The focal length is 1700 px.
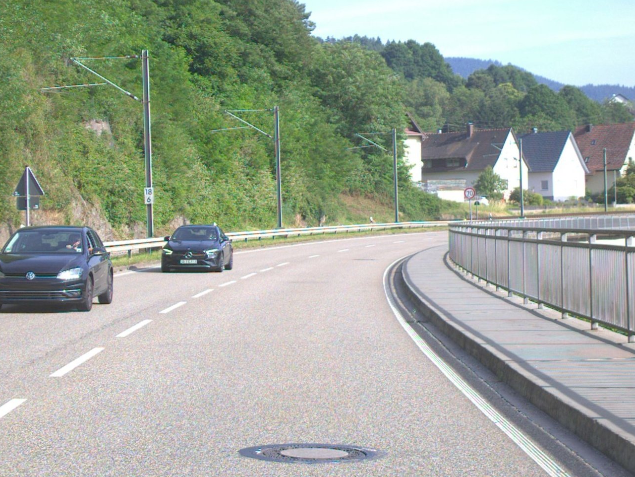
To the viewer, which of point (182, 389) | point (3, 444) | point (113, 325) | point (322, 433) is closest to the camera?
point (3, 444)

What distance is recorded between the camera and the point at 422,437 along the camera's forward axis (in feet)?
40.4

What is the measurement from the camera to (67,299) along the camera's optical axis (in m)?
28.7

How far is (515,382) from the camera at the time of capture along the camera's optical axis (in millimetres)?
16369

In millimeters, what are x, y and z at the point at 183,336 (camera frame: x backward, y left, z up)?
(-22417, 1769, -1290)

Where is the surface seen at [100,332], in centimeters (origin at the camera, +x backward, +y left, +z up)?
(-2310, 296, -127)

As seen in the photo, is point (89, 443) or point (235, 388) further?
point (235, 388)

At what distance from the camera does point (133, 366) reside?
17856 mm

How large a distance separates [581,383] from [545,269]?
11620mm

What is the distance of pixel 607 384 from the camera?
14.4 metres

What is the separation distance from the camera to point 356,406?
14299mm

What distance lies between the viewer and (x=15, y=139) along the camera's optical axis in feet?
224

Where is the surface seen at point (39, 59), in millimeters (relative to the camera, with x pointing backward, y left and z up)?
(-74593, 12246, 7841)

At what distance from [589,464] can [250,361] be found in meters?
8.06

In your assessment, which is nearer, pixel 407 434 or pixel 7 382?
pixel 407 434

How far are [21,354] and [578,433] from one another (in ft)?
27.9

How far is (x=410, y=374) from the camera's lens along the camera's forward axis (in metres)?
17.2

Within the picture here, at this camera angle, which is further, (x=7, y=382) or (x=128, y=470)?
(x=7, y=382)

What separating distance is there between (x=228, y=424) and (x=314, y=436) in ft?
2.99

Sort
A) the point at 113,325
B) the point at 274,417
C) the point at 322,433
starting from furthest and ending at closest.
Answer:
the point at 113,325 → the point at 274,417 → the point at 322,433

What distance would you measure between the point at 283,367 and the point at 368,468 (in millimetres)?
7257

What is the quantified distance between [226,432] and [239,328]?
1196cm

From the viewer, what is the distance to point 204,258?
168 feet
